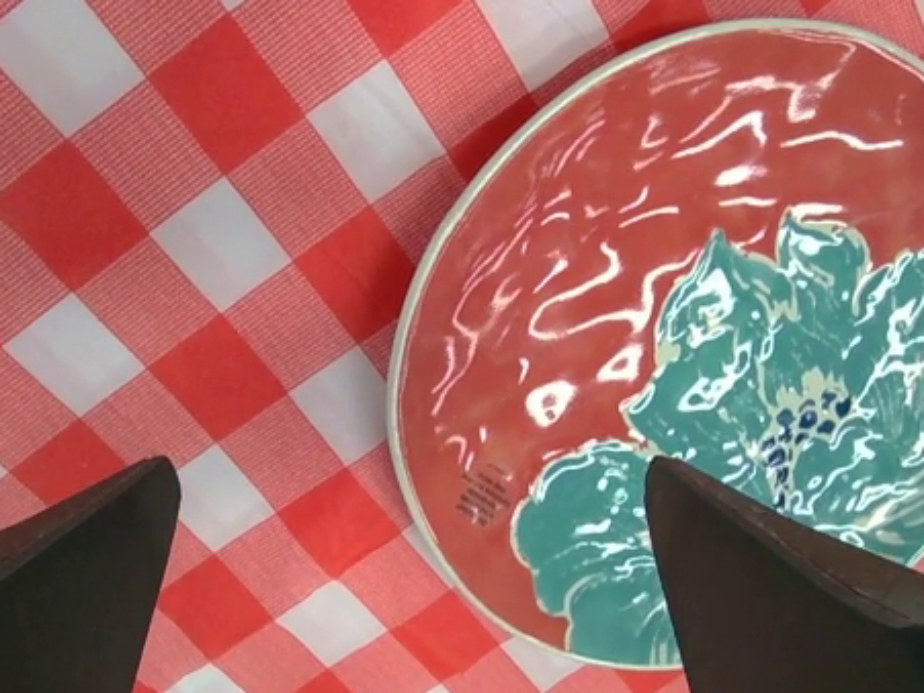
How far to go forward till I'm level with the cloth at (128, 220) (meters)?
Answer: Roughly 0.101 m ahead of the tips.
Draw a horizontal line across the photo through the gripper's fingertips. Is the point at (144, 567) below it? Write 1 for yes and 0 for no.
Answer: 1.
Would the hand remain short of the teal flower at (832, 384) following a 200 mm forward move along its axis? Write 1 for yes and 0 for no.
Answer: 0
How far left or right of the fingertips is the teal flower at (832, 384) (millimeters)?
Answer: 146 mm right or so.
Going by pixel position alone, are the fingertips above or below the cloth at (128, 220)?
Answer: In the picture, the fingertips are below the cloth at (128, 220).
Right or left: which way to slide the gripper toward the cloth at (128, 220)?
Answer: Left, I think.
